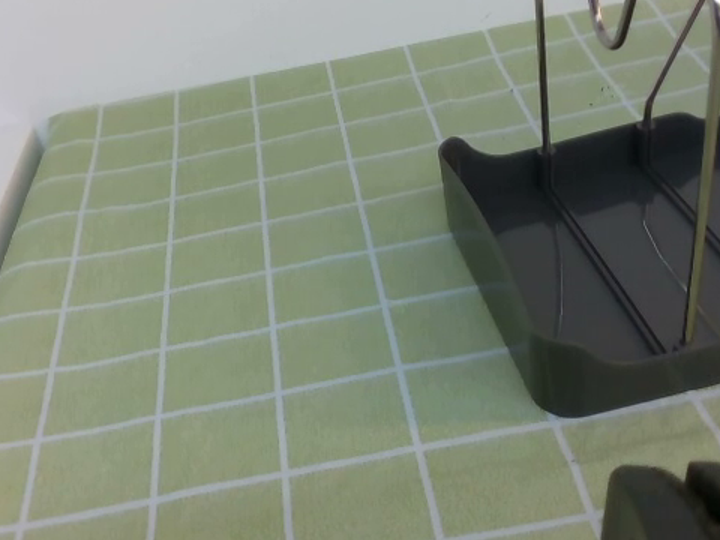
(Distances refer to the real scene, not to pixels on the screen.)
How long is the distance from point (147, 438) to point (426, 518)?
0.362 feet

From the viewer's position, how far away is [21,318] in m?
0.400

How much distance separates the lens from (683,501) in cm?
9.9

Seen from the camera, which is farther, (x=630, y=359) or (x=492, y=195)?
(x=492, y=195)

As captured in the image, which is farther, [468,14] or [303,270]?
[468,14]

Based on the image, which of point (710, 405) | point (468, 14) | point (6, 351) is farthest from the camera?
point (468, 14)

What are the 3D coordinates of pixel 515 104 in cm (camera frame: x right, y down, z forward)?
(8.1, -8.7, 48.6)

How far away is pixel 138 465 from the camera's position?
322 mm

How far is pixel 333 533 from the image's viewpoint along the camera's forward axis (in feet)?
0.943

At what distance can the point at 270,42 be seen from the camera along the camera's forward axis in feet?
1.797

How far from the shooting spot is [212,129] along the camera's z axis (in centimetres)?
51.5

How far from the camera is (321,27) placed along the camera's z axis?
0.545 meters

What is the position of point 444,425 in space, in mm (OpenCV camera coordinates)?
(30, 54, 317)

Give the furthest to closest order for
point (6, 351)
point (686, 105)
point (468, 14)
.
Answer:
point (468, 14), point (686, 105), point (6, 351)

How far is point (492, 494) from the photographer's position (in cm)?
29.1

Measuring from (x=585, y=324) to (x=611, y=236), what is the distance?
0.056 metres

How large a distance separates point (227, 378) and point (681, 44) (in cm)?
31.3

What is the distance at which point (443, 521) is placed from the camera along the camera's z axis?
0.936ft

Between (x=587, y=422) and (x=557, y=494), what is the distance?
3.2 centimetres

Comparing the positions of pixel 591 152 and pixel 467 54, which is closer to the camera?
pixel 591 152

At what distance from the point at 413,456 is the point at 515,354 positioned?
0.182 ft

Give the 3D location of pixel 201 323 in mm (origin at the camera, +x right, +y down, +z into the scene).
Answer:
(-67, 23, 380)

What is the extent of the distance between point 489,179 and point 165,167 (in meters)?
0.177
